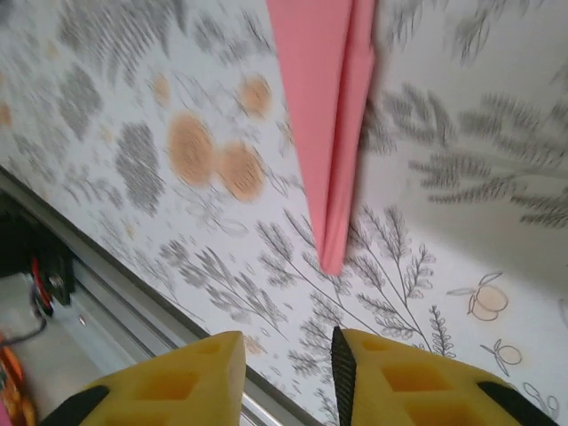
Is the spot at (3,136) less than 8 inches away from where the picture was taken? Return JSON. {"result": false}
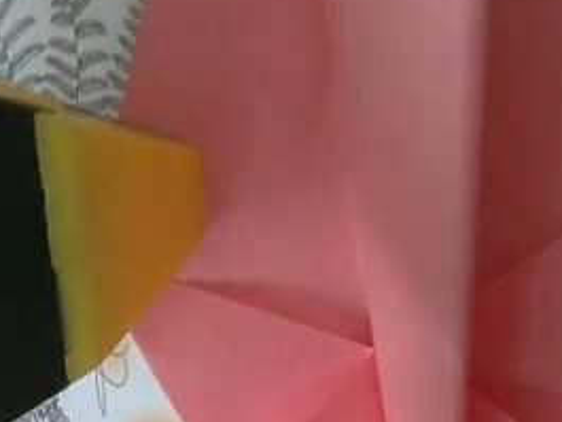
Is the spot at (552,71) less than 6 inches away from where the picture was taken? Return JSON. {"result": true}
